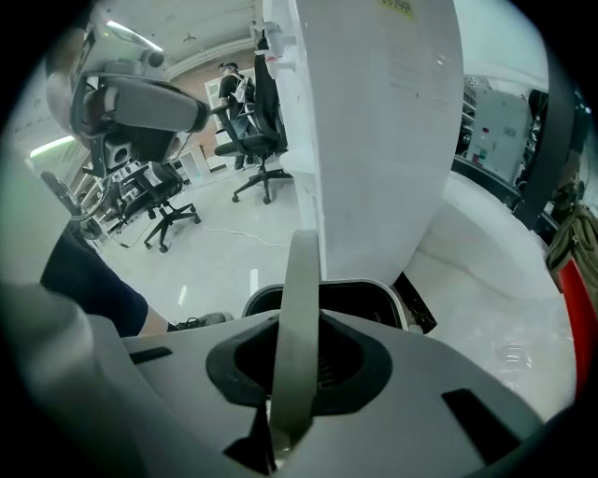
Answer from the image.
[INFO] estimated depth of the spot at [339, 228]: 22.3 centimeters
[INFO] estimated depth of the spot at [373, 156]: 15.2 centimeters
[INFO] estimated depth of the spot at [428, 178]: 18.7 centimeters
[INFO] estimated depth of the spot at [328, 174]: 16.2 centimeters
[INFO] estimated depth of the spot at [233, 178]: 179.5 centimeters
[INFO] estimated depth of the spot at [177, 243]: 92.2 centimeters
